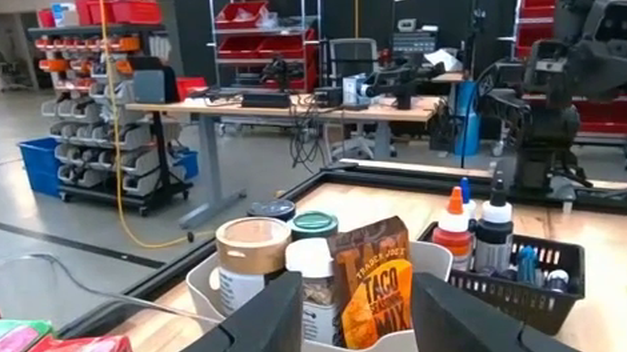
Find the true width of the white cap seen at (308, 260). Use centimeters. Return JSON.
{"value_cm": 3.2}

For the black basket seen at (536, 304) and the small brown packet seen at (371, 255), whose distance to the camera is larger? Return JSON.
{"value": "black basket"}

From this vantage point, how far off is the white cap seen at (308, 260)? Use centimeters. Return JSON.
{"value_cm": 30.0}

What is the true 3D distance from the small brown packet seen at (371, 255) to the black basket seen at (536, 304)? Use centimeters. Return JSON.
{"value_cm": 16.8}

